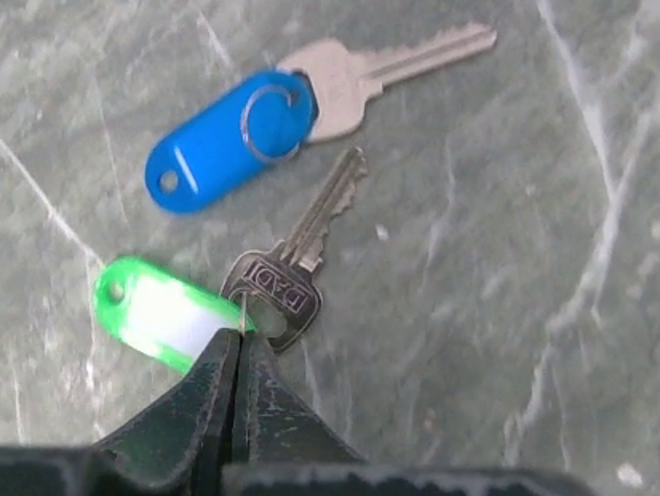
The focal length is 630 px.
Depth of the spot at column 288, row 60 from the viewer? (Unit: mm) Leave out the unit.
160
How long would a straight line from the spot at column 302, row 93 to the spot at column 345, row 226 be? (Unit: mm) Leave out the unit.
34
What is the direct line distance between the spot at column 222, row 178 and the spot at column 288, row 60? (Unit: mm) Leave out the unit.
34
For this image, determine the depth of the spot at column 235, row 154. (Unit: mm) Leave out the unit.
154
From the spot at column 235, row 154, how far is the spot at column 147, row 335? (Unit: mm) Leave out the unit.
51
what depth is the spot at column 345, row 226 at
(Unit: mm) Leave out the unit.
154
